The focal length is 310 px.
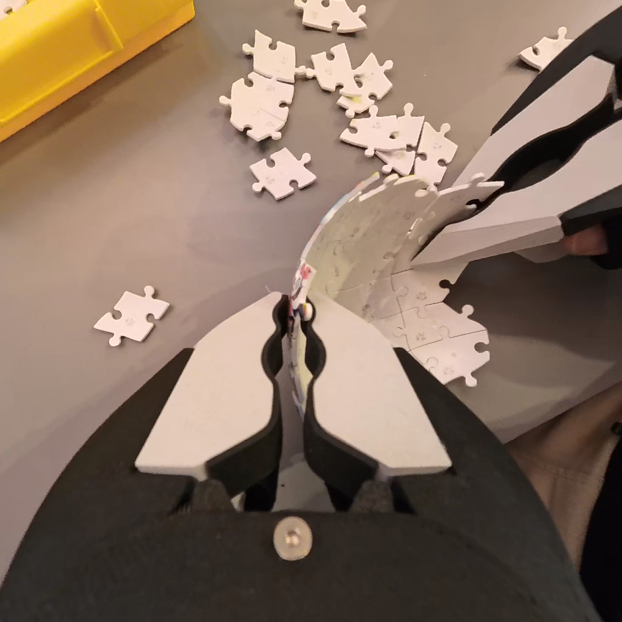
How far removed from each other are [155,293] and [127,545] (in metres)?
0.157

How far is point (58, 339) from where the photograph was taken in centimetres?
17.4

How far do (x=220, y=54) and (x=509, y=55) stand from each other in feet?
0.619

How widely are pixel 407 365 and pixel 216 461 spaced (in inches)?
2.18

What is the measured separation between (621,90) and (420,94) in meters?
0.104

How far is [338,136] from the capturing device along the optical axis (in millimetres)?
203

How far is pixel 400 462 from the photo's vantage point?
0.064 metres

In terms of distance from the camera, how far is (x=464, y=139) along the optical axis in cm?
21.0

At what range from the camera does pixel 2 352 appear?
0.170 meters

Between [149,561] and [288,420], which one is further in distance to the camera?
[288,420]

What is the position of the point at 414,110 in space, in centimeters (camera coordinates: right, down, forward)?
(6.6, -12.8, 20.9)

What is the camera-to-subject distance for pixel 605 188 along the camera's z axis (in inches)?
4.70

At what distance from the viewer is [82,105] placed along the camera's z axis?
191mm

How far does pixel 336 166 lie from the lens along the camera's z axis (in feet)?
0.658

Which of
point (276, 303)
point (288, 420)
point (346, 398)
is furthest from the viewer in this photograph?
point (288, 420)

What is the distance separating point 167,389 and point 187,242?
0.131 metres

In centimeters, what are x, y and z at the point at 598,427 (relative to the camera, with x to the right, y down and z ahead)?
(18.3, 7.5, 20.9)

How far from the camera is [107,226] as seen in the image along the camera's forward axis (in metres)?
0.184

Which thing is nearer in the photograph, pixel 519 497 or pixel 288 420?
pixel 519 497

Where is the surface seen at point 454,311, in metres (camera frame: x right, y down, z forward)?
(0.086, 0.001, 0.195)

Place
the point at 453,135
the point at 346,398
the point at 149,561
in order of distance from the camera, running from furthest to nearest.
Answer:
the point at 453,135 → the point at 346,398 → the point at 149,561

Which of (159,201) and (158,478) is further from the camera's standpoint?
(159,201)

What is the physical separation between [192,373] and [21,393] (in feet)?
0.526
